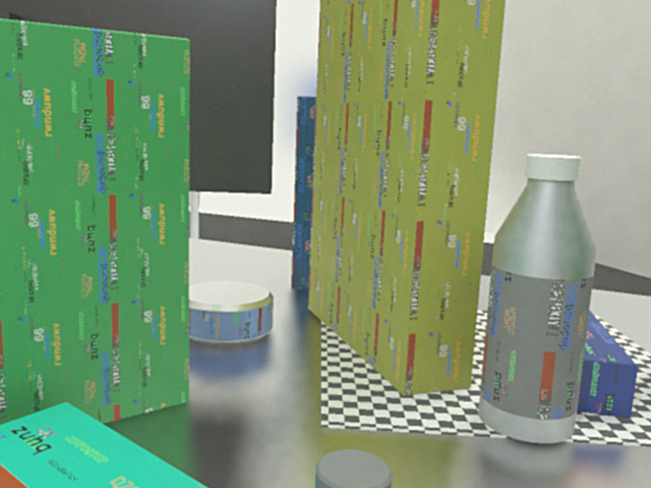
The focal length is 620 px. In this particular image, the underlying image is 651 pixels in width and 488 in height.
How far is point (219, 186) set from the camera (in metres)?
0.620

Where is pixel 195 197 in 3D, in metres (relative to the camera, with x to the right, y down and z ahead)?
(-0.446, -0.159, 2.072)

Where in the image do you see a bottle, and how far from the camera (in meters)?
[538, 308], 0.364 meters

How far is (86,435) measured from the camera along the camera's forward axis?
0.997 feet

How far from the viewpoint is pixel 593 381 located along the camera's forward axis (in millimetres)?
417

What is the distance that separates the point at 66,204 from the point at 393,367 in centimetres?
24.7

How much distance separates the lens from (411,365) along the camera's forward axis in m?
0.428

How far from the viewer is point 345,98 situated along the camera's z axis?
0.509 meters

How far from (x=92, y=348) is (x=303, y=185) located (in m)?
0.352

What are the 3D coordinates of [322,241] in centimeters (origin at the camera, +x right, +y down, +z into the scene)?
(-0.4, -0.2, 57.2)

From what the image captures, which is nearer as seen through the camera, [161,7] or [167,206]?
[167,206]

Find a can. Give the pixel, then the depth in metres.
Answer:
[230,312], 0.502 metres

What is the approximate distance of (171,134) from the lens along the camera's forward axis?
1.195 feet

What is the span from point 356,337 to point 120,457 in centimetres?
24.9

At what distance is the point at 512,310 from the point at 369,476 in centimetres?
16.2

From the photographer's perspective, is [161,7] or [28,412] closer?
[28,412]

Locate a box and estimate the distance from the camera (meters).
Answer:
(30, 218), 0.321 meters

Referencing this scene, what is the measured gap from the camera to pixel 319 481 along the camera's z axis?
0.249 m

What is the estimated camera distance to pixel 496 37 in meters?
0.401
